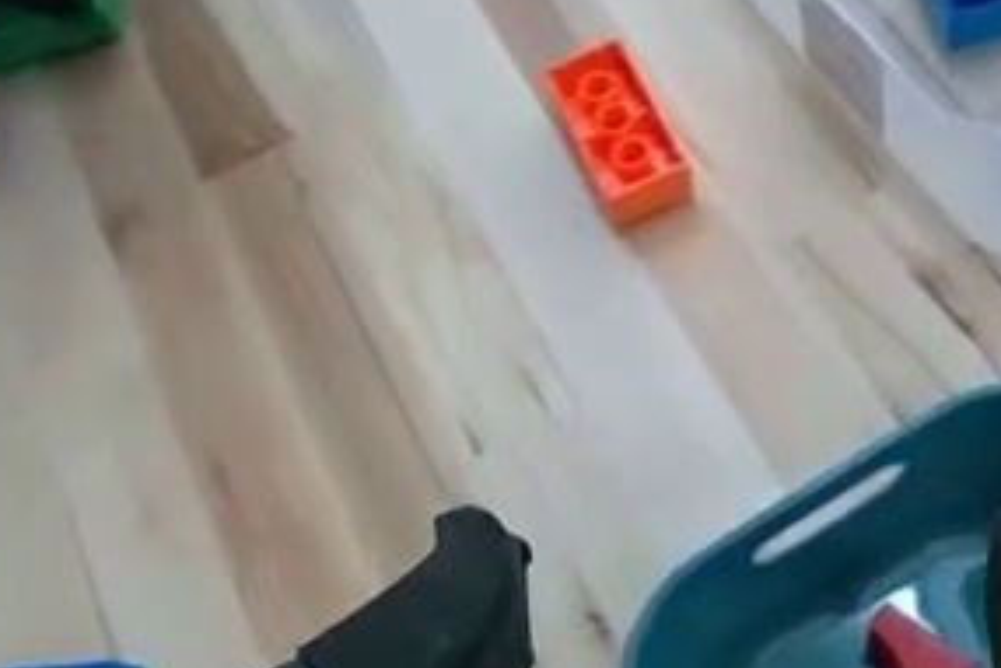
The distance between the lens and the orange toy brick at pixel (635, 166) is 39.8 cm.
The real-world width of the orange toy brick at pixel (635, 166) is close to 3.3 cm.
